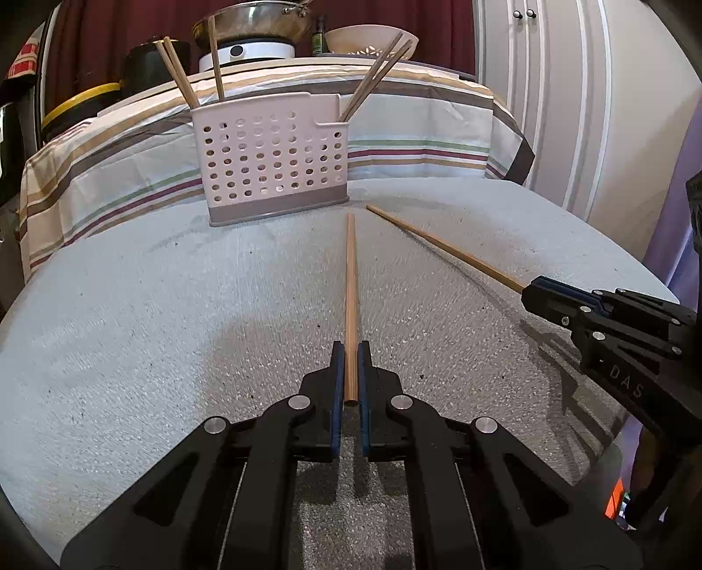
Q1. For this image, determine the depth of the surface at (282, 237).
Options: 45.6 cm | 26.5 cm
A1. 26.5 cm

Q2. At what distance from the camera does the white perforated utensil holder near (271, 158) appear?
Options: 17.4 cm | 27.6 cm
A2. 27.6 cm

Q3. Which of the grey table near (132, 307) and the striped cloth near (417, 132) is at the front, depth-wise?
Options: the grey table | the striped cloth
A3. the grey table

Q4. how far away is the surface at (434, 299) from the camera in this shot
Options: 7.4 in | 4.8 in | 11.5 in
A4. 7.4 in

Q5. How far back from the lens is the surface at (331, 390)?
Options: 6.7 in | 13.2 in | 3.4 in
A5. 3.4 in

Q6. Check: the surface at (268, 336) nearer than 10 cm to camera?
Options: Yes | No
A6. No

